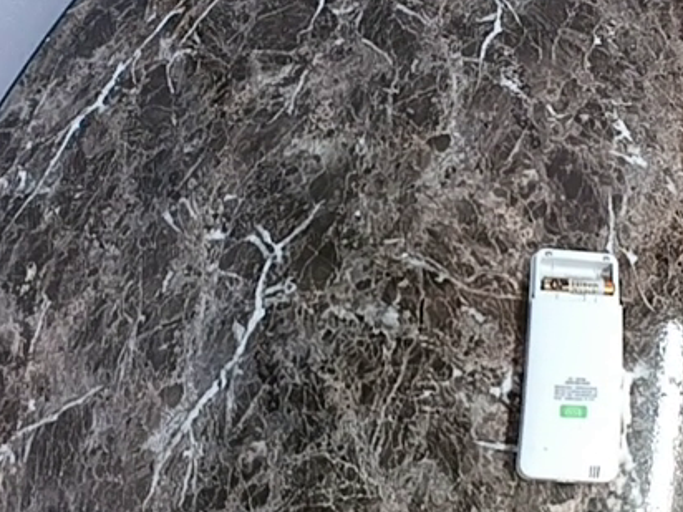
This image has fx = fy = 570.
<question>the depth at the spot at [277, 400] in millimetres? No need to be exact.</question>
<answer>330 millimetres.</answer>
<question>distance camera the spot at [418, 52]
[millimetres] No need to be exact.</question>
<answer>437 millimetres.</answer>
<question>What is the depth value of the spot at [82, 45] in millimetres? No need to be exact.</question>
<answer>538 millimetres.</answer>
<question>Camera distance of the spot at [246, 446] in millimetres? No need to be exact.</question>
<answer>321 millimetres.</answer>
